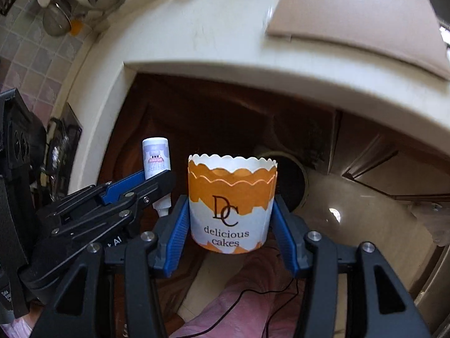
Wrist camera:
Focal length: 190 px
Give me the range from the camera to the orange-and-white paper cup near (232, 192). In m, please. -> 0.086 m
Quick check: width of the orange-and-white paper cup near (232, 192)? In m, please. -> 0.044 m
